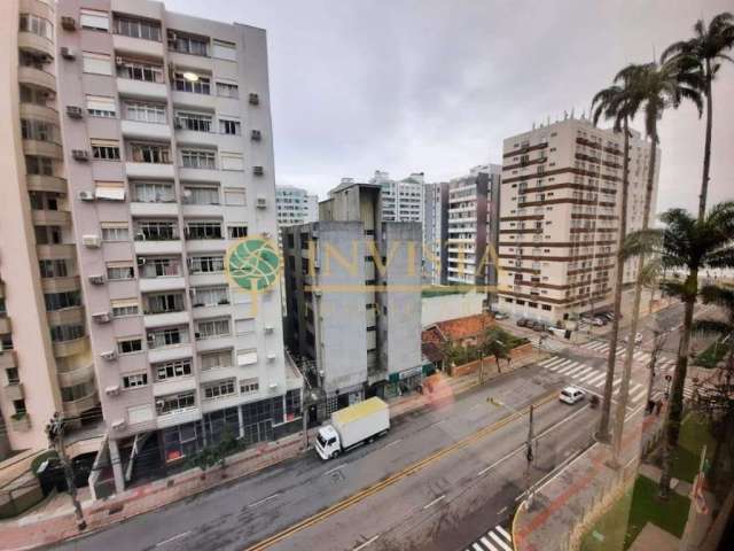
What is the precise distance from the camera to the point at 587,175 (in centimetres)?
2095

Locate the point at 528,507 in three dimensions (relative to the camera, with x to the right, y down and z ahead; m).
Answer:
(5.11, 7.37, 9.90)

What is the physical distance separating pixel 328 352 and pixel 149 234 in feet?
28.6

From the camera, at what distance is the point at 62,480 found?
1170 cm

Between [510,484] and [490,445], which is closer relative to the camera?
[510,484]

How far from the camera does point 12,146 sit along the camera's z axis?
35.4 feet

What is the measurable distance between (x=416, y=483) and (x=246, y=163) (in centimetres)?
1360

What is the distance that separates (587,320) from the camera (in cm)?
2531

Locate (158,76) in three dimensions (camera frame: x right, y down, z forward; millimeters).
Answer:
(-7306, -6984, 10953)

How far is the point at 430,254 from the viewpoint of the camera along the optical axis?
39094 mm

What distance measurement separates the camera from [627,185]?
11.0m

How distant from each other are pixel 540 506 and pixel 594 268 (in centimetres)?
1552

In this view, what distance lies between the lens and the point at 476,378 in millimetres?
19031

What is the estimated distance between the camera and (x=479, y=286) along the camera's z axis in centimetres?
3005

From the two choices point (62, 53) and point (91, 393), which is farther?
point (91, 393)

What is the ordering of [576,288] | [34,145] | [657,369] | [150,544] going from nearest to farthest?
[150,544], [34,145], [657,369], [576,288]

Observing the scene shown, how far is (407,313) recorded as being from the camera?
54.7 ft

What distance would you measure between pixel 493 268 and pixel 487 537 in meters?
26.2

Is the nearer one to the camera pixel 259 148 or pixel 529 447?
pixel 529 447

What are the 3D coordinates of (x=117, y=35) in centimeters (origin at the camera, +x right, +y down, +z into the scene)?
(-820, -790, 1026)

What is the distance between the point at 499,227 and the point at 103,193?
30.5 m

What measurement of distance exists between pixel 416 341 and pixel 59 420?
14570 mm

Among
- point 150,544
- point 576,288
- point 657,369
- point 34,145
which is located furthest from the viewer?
point 576,288
